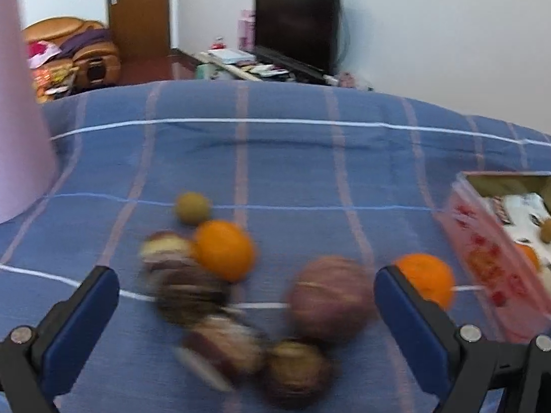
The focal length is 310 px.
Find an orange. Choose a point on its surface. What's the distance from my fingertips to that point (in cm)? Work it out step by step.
Where the fingertips would meet: pixel (244, 261), depth: about 13.1 cm
Orange: pixel (224, 248), depth: about 17.5 cm
Ahead = object depth - fingertip depth = 17.5 - 13.1 = 4.4 cm
Right of the fingertips: about -1.2 cm
Down from the fingertips: about 0.4 cm
Distance = sqrt(ahead^2 + right^2 + down^2) = sqrt(4.4^2 + (-1.2)^2 + 0.4^2) = 4.6 cm
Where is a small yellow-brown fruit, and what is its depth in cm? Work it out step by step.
Pixel: (193, 210)
Opposite edges: (174, 209), (211, 209)
Apparent span = 211 - 174 = 37 px
Real span: about 2.7 cm
Depth = focal length * real span / apparent span = 310 * 2.7 / 37 = 22.6 cm
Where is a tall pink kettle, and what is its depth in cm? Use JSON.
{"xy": [1, 178], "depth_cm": 20.1}
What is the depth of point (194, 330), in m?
0.129
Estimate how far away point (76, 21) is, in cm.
285.9
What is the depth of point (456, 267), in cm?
19.0
